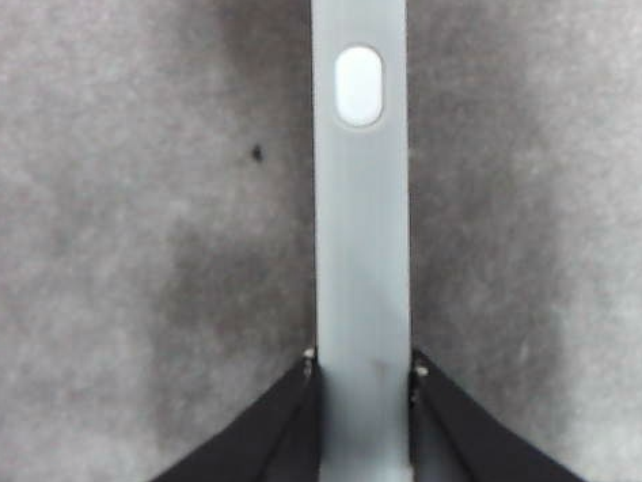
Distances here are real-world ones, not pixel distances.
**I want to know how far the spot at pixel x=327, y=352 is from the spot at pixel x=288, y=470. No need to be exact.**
It comes to 1 in.

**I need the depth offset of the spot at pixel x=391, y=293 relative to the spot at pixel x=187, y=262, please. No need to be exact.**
Around -1 in, I think.

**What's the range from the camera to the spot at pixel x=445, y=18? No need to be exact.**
Its depth is about 6 in.

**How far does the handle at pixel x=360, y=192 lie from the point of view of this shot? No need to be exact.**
About 5 in.

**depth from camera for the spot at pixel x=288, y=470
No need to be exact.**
Close to 4 in.

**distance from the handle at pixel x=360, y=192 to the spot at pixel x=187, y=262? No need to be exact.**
My estimate is 2 in.

